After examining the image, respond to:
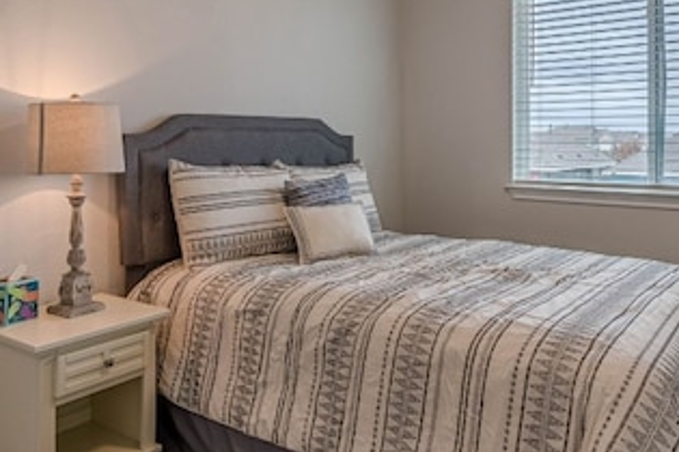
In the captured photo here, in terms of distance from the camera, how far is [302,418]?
2018 millimetres

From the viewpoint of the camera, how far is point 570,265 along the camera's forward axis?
2.37 metres

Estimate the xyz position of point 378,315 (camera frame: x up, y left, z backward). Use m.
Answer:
(-0.26, -0.12, -1.92)

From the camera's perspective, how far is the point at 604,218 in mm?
3369

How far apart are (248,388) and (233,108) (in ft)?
4.78

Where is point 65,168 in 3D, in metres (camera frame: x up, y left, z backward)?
(0.20, 0.89, -2.09)

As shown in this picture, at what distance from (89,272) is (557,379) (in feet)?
5.95

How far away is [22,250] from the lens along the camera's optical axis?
7.80 feet

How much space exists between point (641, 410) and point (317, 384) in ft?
3.08

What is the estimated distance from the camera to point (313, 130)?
11.2 ft

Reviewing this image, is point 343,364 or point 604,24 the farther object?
point 604,24

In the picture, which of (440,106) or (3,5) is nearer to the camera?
(3,5)

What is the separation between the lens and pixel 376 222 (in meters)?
3.11

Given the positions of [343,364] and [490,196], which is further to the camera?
[490,196]

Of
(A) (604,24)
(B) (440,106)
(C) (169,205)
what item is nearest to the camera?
(C) (169,205)

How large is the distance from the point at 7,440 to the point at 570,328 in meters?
1.78

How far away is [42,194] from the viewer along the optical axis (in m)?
2.41

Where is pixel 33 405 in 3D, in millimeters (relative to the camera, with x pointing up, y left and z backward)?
(-523, 913, -2033)

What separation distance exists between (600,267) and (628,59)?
1516 mm

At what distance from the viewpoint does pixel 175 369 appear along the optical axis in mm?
2385

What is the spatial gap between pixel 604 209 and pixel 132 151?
96.5 inches

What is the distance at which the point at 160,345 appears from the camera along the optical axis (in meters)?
2.45

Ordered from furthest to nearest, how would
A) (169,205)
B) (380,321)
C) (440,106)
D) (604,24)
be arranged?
(440,106), (604,24), (169,205), (380,321)
